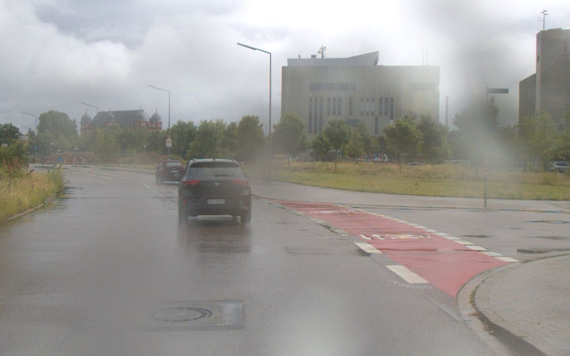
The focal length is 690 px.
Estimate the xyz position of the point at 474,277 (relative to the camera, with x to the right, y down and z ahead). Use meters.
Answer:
(2.41, 1.21, 8.94)

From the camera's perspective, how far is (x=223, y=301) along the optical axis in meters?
7.56

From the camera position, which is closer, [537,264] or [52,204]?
[537,264]

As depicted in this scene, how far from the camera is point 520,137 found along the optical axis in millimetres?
77118

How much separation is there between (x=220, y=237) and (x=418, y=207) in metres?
9.49

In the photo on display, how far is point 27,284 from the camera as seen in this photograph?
28.4ft

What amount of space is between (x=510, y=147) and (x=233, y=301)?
7399 centimetres

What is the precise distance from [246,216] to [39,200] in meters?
11.0

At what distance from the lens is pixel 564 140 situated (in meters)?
58.3

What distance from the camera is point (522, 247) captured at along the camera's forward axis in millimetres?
12643

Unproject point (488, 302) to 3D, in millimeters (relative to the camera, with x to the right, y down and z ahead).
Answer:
(2145, 1248, 7429)

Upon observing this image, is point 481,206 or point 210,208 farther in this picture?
point 481,206

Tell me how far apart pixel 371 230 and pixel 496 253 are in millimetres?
4053

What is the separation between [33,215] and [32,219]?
443 mm

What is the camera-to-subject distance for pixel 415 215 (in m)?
19.3

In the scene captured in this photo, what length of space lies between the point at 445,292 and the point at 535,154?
73.0m

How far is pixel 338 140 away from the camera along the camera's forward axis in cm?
7103

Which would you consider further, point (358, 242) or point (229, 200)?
point (229, 200)

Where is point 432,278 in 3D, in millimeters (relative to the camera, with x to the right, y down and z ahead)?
(1882, 1230, 8971)

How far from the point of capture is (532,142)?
68.7 metres

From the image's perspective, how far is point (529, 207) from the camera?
23.6m

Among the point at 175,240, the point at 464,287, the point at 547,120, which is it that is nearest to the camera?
the point at 464,287

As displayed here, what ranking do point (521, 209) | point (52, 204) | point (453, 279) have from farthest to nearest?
point (52, 204)
point (521, 209)
point (453, 279)
